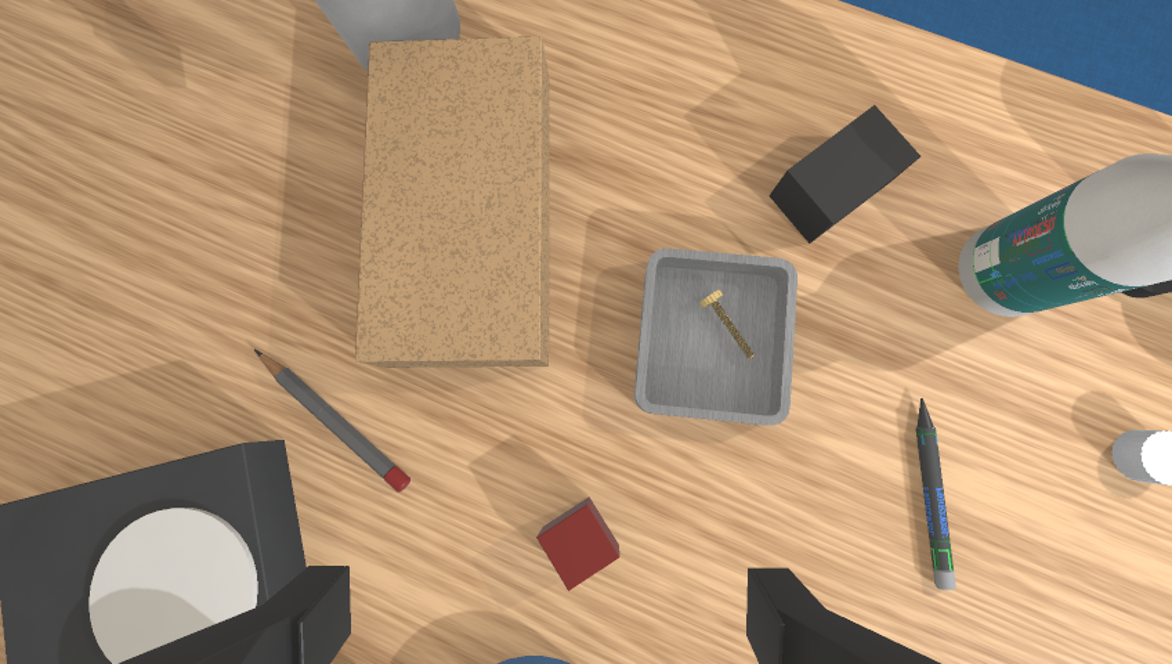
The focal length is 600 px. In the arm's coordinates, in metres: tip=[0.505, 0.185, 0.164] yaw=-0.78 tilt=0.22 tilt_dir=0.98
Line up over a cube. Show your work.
Cube: at (578, 544)
Going straight down, the gripper lands at: (584, 495)
Offset right in the image ~ -0.002 m
Offset up in the image ~ -0.022 m
Image right, in the arm's axes = (cos(yaw), sin(yaw)) = (cos(-0.78), sin(-0.78)) = (0.711, -0.703)
Image up, in the arm's axes = (-sin(yaw), cos(yaw)) = (0.703, 0.711)
Move = offset right * image right + offset up * image up = -0.002 * (0.711, -0.703) + (-0.022) * (0.703, 0.711) = (-0.017, -0.014) m
Goal = tip + move = (0.505, 0.185) + (-0.017, -0.014) = (0.488, 0.171) m
Distance to move = sqrt((-0.017)**2 + (-0.014)**2) = 0.022 m
Lined up before the move (within 0.02 m)? 0.022 >= 0.02, so no
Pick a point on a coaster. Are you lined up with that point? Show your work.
Coaster: at (169, 581)
Going straight down, the gripper lands at: (584, 495)
Offset right in the image ~ -0.217 m
Offset up in the image ~ -0.041 m
Image right, in the arm's axes = (cos(yaw), sin(yaw)) = (cos(-0.78), sin(-0.78)) = (0.711, -0.703)
Image up, in the arm's axes = (-sin(yaw), cos(yaw)) = (0.703, 0.711)
Move = offset right * image right + offset up * image up = -0.217 * (0.711, -0.703) + (-0.041) * (0.703, 0.711) = (-0.183, 0.123) m
Goal = tip + move = (0.505, 0.185) + (-0.183, 0.123) = (0.322, 0.308) m
Distance to move = sqrt((-0.183)**2 + 0.123**2) = 0.220 m
Lined up (within 0.02 m)? 0.220 >= 0.02, so no
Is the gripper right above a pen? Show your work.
Pen: at (934, 501)
Going straight down, the gripper lands at: (584, 495)
Offset right in the image ~ 0.199 m
Offset up in the image ~ 0.000 m
Image right, in the arm's axes = (cos(yaw), sin(yaw)) = (cos(-0.78), sin(-0.78)) = (0.711, -0.703)
Image up, in the arm's axes = (-sin(yaw), cos(yaw)) = (0.703, 0.711)
Move = offset right * image right + offset up * image up = 0.199 * (0.711, -0.703) + 0.000 * (0.703, 0.711) = (0.141, -0.140) m
Goal = tip + move = (0.505, 0.185) + (0.141, -0.140) = (0.646, 0.045) m
Distance to move = sqrt(0.141**2 + (-0.140)**2) = 0.199 m
Lined up (within 0.02 m)? 0.199 >= 0.02, so no
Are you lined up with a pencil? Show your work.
Pencil: at (337, 423)
Going straight down, the gripper lands at: (584, 495)
Offset right in the image ~ -0.149 m
Offset up in the image ~ 0.041 m
Image right, in the arm's axes = (cos(yaw), sin(yaw)) = (cos(-0.78), sin(-0.78)) = (0.711, -0.703)
Image up, in the arm's axes = (-sin(yaw), cos(yaw)) = (0.703, 0.711)
Move = offset right * image right + offset up * image up = -0.149 * (0.711, -0.703) + 0.041 * (0.703, 0.711) = (-0.077, 0.134) m
Goal = tip + move = (0.505, 0.185) + (-0.077, 0.134) = (0.428, 0.319) m
Distance to move = sqrt((-0.077)**2 + 0.134**2) = 0.155 m
Lined up (within 0.02 m)? 0.155 >= 0.02, so no
